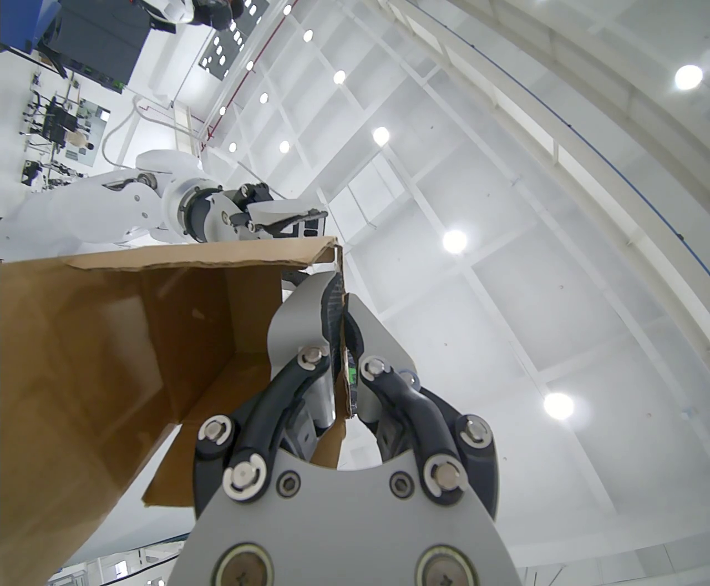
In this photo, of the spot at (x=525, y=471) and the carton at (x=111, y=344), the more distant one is the spot at (x=525, y=471).
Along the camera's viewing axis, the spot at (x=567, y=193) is 12.6 ft out.
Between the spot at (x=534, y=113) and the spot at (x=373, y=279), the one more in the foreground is the spot at (x=534, y=113).
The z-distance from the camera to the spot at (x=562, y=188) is 12.7 ft.
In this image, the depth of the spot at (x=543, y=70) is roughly 11.8 ft.
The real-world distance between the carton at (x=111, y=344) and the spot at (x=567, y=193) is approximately 17.6 ft.
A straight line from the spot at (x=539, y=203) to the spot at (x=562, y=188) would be 1.2 ft long.
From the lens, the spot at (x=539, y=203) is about 13.4 ft away.
